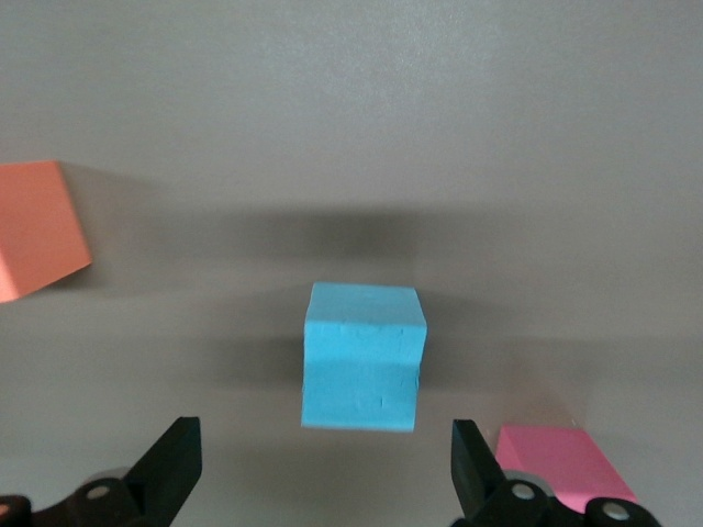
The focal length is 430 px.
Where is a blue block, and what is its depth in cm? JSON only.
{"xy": [365, 329], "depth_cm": 20.1}
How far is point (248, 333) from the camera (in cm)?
26.9
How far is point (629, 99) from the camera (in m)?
0.225
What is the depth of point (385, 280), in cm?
25.8
